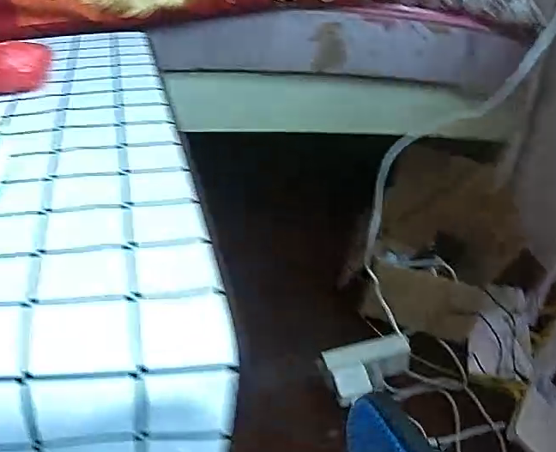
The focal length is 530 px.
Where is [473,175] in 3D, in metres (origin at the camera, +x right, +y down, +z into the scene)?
(0.394, -0.099, 0.996)

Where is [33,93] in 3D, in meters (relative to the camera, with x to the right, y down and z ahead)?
(-0.212, -0.121, 0.421)

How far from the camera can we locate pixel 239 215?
1.072 m

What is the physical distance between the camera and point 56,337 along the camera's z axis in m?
0.195

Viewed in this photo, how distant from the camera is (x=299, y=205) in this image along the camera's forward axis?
113.2 cm

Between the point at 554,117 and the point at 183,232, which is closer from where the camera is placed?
the point at 183,232

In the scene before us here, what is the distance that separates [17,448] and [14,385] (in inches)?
1.44

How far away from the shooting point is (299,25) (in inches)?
28.66

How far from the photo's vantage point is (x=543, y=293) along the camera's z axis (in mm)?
909

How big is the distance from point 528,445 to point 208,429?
644 mm

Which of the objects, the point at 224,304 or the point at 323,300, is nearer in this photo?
the point at 224,304

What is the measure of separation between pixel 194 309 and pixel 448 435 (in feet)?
2.049

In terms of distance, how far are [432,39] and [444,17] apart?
0.048 meters

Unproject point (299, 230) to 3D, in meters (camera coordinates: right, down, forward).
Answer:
(0.045, 0.008, 1.064)

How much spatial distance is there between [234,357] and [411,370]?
0.655 m

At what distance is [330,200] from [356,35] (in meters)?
0.462

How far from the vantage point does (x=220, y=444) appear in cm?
22.2

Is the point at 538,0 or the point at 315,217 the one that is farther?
the point at 315,217

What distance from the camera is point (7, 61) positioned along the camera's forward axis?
0.397 metres

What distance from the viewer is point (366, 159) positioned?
1.086 metres

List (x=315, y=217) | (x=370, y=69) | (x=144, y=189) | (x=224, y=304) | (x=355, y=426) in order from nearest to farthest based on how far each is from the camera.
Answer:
(x=355, y=426), (x=224, y=304), (x=144, y=189), (x=370, y=69), (x=315, y=217)

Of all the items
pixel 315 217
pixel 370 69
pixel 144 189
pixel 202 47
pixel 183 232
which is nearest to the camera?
pixel 183 232

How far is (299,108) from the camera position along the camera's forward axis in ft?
2.678
